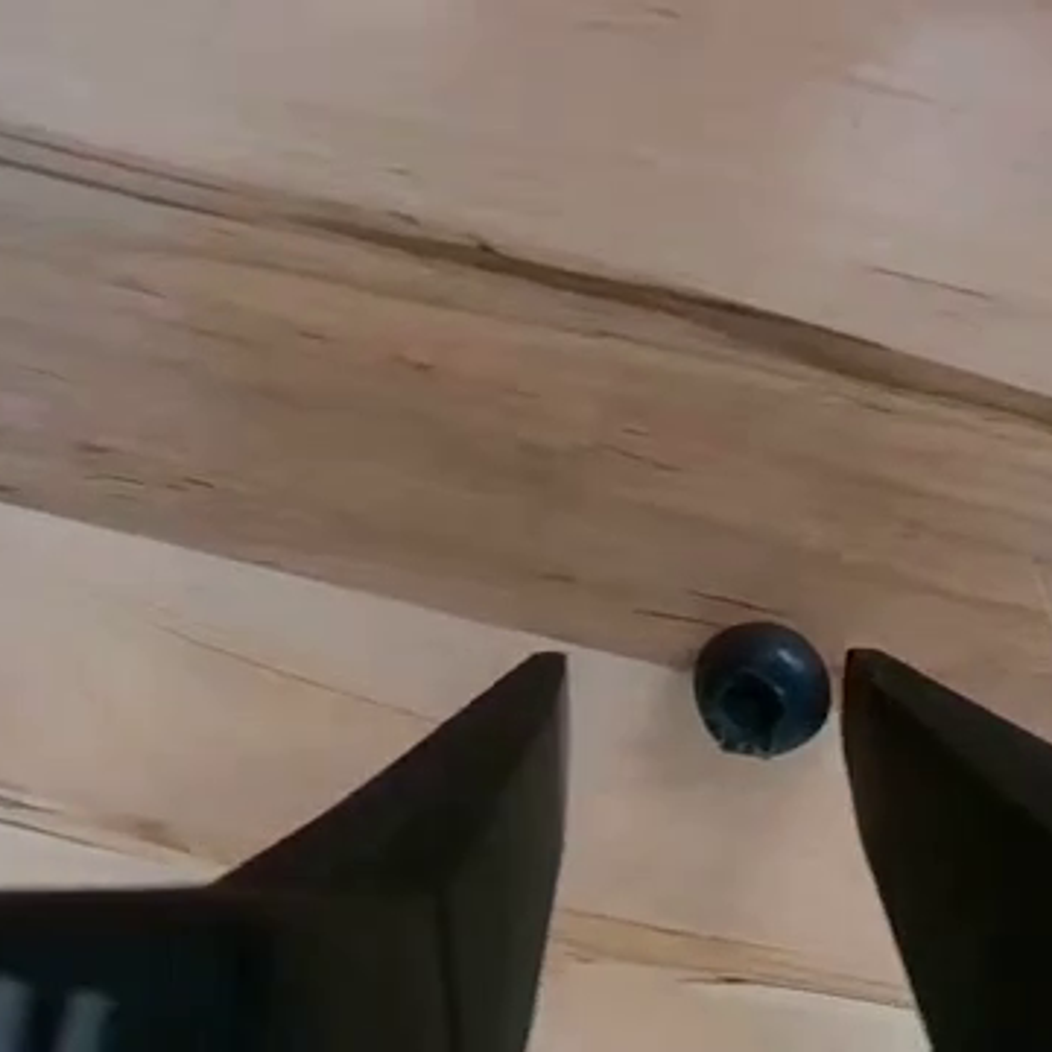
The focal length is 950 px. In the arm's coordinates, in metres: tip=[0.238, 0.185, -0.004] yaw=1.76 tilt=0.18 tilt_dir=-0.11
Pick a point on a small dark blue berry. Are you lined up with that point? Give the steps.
Small dark blue berry: at (758, 688)
Where the gripper would land: (719, 687)
Offset right in the picture: about 0.004 m
Offset up in the picture: about 0.000 m
Picture right, in the arm's axes = (cos(yaw), sin(yaw)) = (cos(1.76), sin(1.76)) = (-0.188, 0.982)
Picture up, in the arm's axes = (-sin(yaw), cos(yaw)) = (-0.982, -0.188)
Move = offset right * picture right + offset up * picture up = 0.004 * (-0.188, 0.982) + 0.000 * (-0.982, -0.188) = (-0.001, 0.004) m
Target = tip + move = (0.238, 0.185) + (-0.001, 0.004) = (0.237, 0.189) m
Distance to move = sqrt((-0.001)^2 + 0.004^2) = 0.004 m
Lined up (within 0.02 m)? 0.004 < 0.02, so yes
